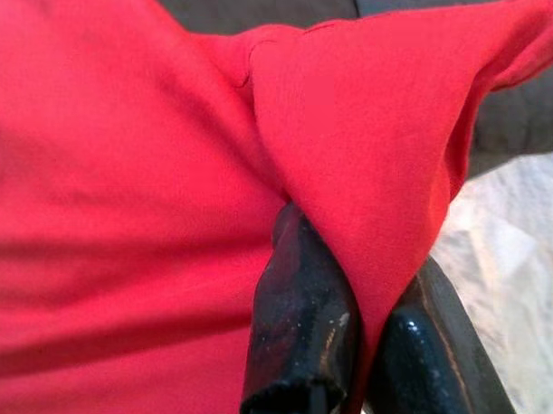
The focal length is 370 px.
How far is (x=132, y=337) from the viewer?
0.106m

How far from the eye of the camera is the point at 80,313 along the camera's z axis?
111mm

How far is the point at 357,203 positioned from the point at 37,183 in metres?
0.100

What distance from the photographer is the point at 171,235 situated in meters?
0.102

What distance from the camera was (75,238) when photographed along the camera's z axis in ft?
0.355

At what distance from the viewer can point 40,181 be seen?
0.110 metres

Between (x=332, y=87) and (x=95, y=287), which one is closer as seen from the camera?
(x=332, y=87)

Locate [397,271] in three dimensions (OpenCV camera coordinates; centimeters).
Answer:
(1.9, 1.0, 5.6)

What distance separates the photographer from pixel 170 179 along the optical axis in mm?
102

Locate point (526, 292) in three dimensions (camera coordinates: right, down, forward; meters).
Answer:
(0.678, 0.232, 0.989)

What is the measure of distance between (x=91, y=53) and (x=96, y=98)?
0.015 m

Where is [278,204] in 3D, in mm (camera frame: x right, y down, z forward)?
(0, -1, 96)

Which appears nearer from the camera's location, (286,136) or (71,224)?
(286,136)

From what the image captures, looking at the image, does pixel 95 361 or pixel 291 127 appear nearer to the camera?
pixel 291 127

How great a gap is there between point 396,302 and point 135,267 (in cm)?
7.8

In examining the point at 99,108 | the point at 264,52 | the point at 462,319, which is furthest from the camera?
the point at 99,108

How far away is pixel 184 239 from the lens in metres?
0.101

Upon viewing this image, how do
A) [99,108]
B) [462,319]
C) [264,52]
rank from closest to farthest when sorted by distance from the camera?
[462,319] < [264,52] < [99,108]

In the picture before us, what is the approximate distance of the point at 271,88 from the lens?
0.082 meters

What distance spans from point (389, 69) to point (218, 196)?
0.180ft

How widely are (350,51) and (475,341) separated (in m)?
0.054

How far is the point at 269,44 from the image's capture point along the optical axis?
0.088m

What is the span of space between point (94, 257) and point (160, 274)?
0.021m
